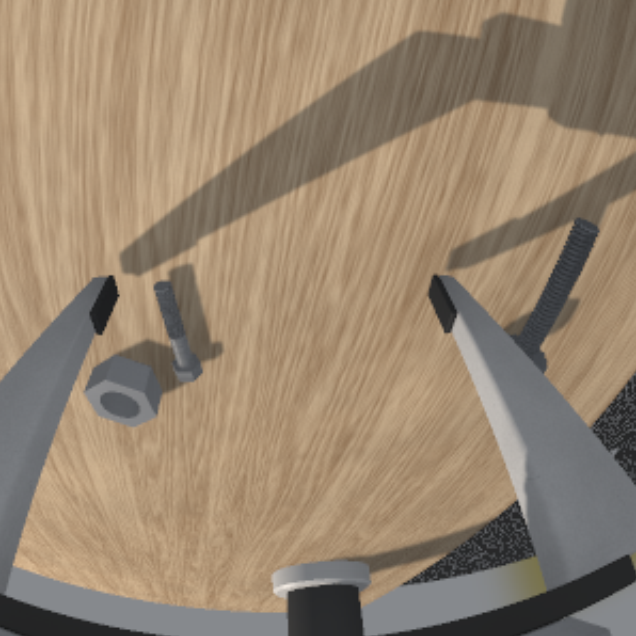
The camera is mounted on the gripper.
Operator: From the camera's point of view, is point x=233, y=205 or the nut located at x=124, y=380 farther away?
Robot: the nut located at x=124, y=380
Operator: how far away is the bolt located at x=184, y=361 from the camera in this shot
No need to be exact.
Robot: 14 cm
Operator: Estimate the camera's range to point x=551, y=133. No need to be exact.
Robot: 11 cm
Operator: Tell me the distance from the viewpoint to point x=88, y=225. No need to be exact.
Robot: 11 cm
